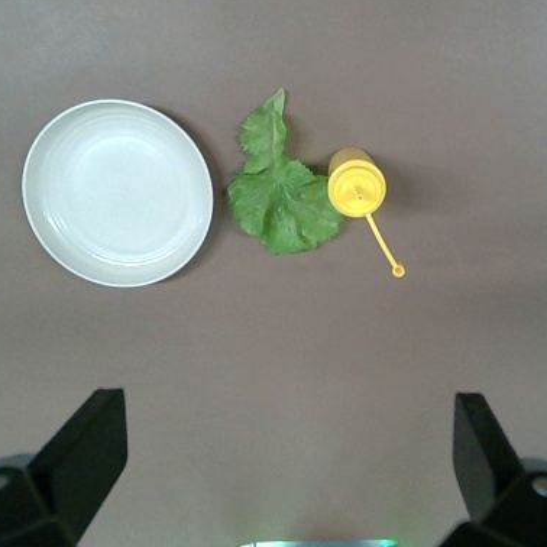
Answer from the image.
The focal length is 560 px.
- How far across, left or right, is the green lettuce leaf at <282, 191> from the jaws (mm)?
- Left by 37 millimetres.
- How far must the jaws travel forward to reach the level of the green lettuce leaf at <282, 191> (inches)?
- Around 16.9 inches.
